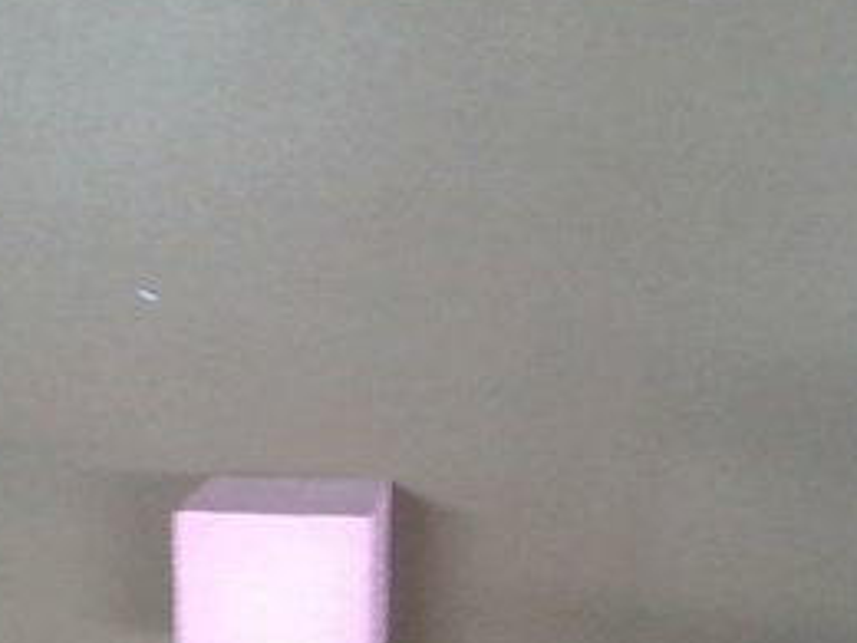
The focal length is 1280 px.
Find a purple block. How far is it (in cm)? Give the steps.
Pixel: (278, 558)
Edges: (174, 583), (385, 589)
Span in pixels = √((385 − 174)² + (589 − 583)²) = 211 px
True span ≈ 6.8 cm
Depth = focal length × true span ÷ span in pixels = 1280 × 6.8 ÷ 211 = 41.3 cm
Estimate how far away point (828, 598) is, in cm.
44.0
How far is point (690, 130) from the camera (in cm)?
41.7
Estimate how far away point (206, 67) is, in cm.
43.5
